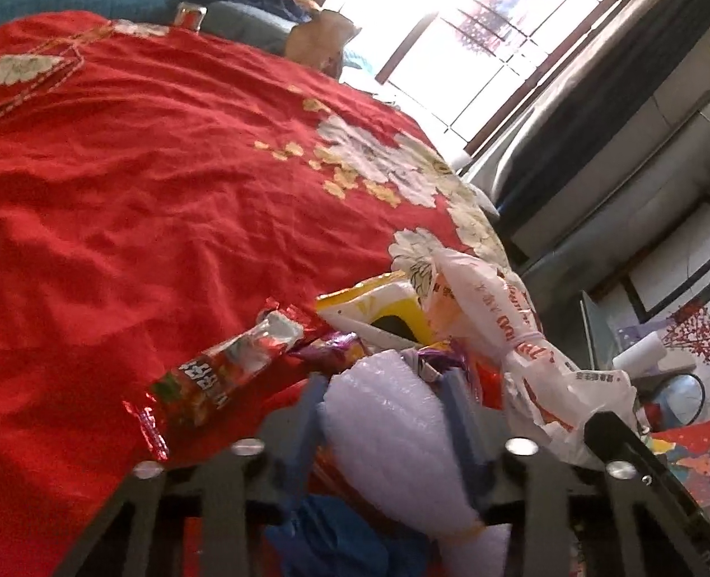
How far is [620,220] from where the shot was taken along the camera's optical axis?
1338mm

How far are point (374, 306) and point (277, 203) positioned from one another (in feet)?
0.328

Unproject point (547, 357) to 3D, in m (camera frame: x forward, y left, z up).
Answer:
(0.148, -0.094, -0.033)

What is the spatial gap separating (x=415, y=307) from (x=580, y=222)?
182.0 cm

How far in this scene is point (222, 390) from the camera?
0.410 feet

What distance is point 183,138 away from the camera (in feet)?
0.720

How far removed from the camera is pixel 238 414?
0.135 meters

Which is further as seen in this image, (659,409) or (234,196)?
(659,409)

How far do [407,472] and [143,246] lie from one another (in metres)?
0.164

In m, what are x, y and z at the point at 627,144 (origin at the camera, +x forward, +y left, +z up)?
(1.368, -1.515, 0.840)

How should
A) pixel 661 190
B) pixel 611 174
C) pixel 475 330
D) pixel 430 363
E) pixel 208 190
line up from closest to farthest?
pixel 430 363, pixel 475 330, pixel 208 190, pixel 661 190, pixel 611 174

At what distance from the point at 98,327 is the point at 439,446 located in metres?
0.144

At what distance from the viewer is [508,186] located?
174.9 cm

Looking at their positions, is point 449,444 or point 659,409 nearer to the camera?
point 449,444

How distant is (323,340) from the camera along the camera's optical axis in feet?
0.554

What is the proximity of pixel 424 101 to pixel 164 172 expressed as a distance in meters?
2.313

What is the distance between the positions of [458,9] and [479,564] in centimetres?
256.2

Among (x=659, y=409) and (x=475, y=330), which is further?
(x=659, y=409)

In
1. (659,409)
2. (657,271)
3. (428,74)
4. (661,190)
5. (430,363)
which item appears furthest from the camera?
(428,74)

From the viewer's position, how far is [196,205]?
19.2cm

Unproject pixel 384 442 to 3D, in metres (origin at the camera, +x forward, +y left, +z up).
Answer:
(0.095, -0.008, -0.045)

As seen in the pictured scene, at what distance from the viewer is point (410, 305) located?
0.205 meters

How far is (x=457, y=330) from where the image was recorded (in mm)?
188
